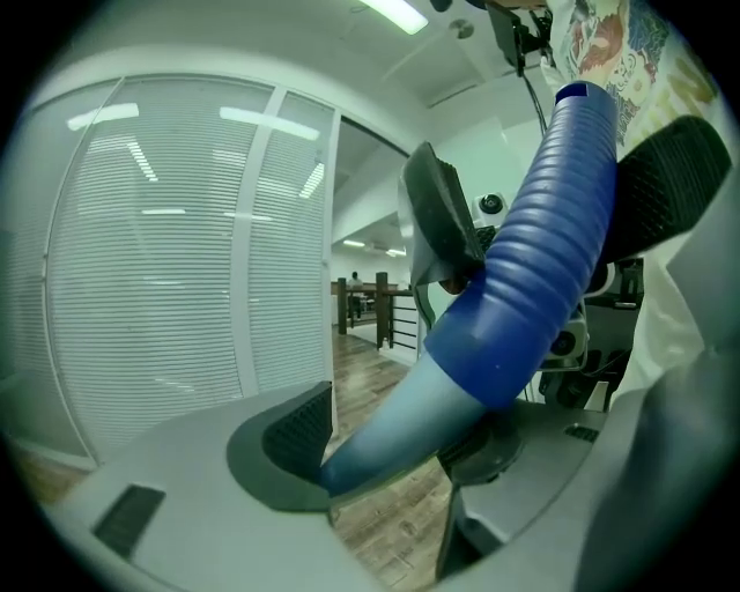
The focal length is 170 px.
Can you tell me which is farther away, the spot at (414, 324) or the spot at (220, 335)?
the spot at (414, 324)

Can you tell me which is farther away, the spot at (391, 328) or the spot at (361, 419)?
the spot at (391, 328)

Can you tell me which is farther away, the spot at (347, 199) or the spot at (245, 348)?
the spot at (347, 199)

